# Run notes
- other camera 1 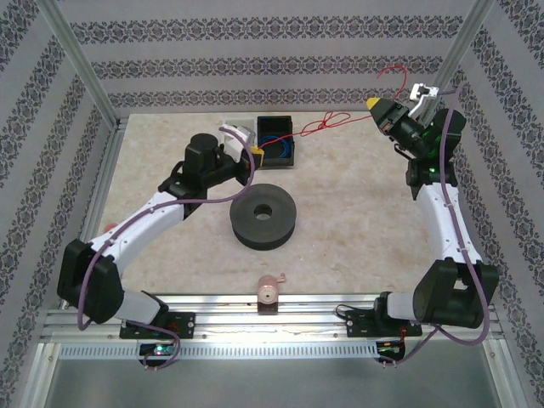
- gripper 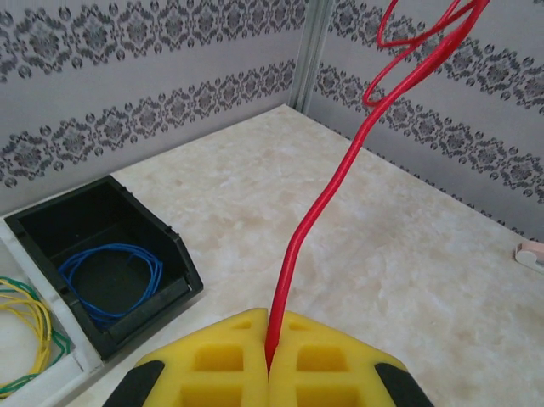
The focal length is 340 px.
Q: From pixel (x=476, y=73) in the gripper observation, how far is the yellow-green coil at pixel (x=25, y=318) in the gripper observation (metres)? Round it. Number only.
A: 0.73
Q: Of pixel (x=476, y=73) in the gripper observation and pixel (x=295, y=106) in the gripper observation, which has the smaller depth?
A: pixel (x=476, y=73) in the gripper observation
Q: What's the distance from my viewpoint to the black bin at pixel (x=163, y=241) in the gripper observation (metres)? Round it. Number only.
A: 0.38
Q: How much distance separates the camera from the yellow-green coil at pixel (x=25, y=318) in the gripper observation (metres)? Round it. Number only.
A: 0.35
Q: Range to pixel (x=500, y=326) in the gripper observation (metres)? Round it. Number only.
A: 0.43
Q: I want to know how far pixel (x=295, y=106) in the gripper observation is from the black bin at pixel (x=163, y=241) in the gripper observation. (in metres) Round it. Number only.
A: 0.56
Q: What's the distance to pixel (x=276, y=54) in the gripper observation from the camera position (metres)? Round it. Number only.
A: 0.69
